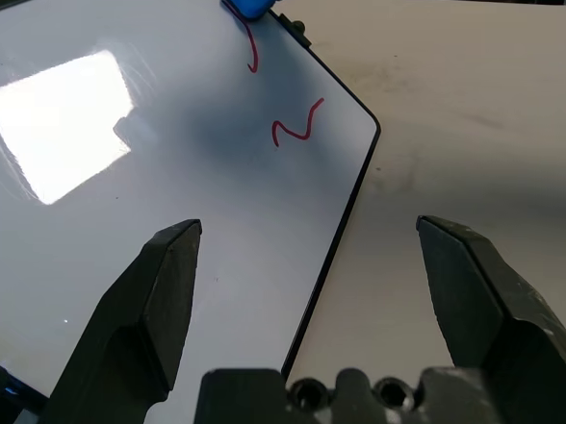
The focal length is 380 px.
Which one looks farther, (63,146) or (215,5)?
(215,5)

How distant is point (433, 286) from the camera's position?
0.109m

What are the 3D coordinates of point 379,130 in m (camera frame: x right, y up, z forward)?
(0.083, 0.070, 0.327)

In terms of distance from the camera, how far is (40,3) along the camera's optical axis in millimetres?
176

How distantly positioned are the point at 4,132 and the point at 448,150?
290mm

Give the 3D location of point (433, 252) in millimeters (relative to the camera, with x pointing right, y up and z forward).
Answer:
(43, -12, 110)

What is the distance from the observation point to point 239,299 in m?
0.175

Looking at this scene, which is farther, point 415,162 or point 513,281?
point 415,162

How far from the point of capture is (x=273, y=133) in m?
0.240

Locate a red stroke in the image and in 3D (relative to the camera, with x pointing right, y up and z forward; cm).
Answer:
[255,56], at (-1.9, 10.5, 25.7)

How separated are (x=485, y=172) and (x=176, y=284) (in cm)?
26.0

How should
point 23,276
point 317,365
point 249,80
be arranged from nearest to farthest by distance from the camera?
point 23,276 → point 317,365 → point 249,80

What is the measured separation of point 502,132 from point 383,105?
4.15 inches

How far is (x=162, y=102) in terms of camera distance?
19.5 cm

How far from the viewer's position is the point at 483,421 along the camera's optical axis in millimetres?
53

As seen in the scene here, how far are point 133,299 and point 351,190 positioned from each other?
0.671ft

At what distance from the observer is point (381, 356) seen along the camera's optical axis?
0.179 metres

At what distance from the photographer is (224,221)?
0.188 m
